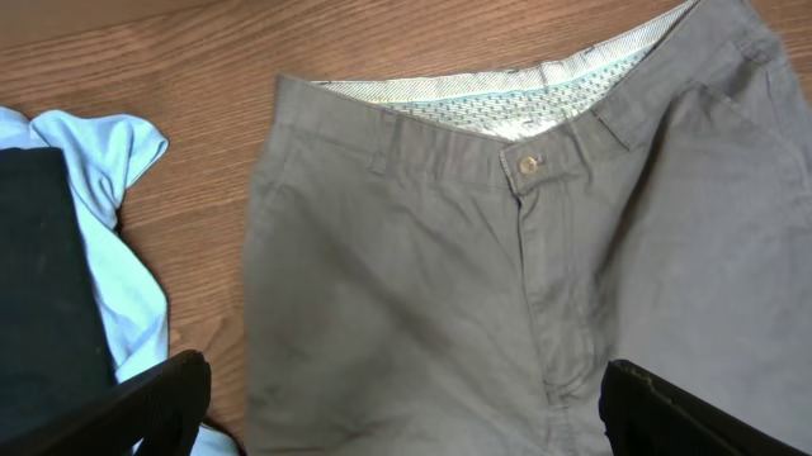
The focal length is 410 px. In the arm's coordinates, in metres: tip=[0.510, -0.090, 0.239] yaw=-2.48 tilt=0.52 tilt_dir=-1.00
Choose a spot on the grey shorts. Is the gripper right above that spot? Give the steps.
Grey shorts: at (528, 223)
Spot straight below the gripper: (391, 288)
Offset right in the picture ~ 0.113 m
Offset up in the picture ~ 0.054 m
Picture right, in the arm's axes = (cos(yaw), sin(yaw)) = (cos(-2.48), sin(-2.48)) = (-0.789, -0.614)
Picture up, in the arm's axes = (-sin(yaw), cos(yaw)) = (0.614, -0.789)
Move = offset right * picture right + offset up * picture up = 0.113 * (-0.789, -0.614) + 0.054 * (0.614, -0.789) = (-0.056, -0.112) m
Goal = tip + move = (0.510, -0.090) + (-0.056, -0.112) = (0.454, -0.202) m
Length of the move = sqrt((-0.056)**2 + (-0.112)**2) = 0.125 m
Lined up (within 0.02 m)? 0.125 >= 0.02, so no
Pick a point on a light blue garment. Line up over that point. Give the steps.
Light blue garment: at (114, 145)
Spot straight below the gripper: (391, 288)
Offset right in the picture ~ -0.218 m
Offset up in the picture ~ 0.111 m
Picture right, in the arm's axes = (cos(yaw), sin(yaw)) = (cos(-2.48), sin(-2.48)) = (-0.789, -0.614)
Picture up, in the arm's axes = (-sin(yaw), cos(yaw)) = (0.614, -0.789)
Move = offset right * picture right + offset up * picture up = -0.218 * (-0.789, -0.614) + 0.111 * (0.614, -0.789) = (0.240, 0.046) m
Goal = tip + move = (0.510, -0.090) + (0.240, 0.046) = (0.750, -0.044) m
Length of the move = sqrt(0.240**2 + 0.046**2) = 0.244 m
Lined up before moving (within 0.02 m)? 0.244 >= 0.02, so no
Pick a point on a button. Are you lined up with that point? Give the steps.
Button: at (528, 165)
Spot straight below the gripper: (391, 288)
Offset right in the picture ~ 0.114 m
Offset up in the picture ~ 0.103 m
Picture right, in the arm's axes = (cos(yaw), sin(yaw)) = (cos(-2.48), sin(-2.48)) = (-0.789, -0.614)
Picture up, in the arm's axes = (-sin(yaw), cos(yaw)) = (0.614, -0.789)
Move = offset right * picture right + offset up * picture up = 0.114 * (-0.789, -0.614) + 0.103 * (0.614, -0.789) = (-0.027, -0.151) m
Goal = tip + move = (0.510, -0.090) + (-0.027, -0.151) = (0.483, -0.241) m
Length of the move = sqrt((-0.027)**2 + (-0.151)**2) = 0.153 m
Lined up (within 0.02 m)? 0.153 >= 0.02, so no
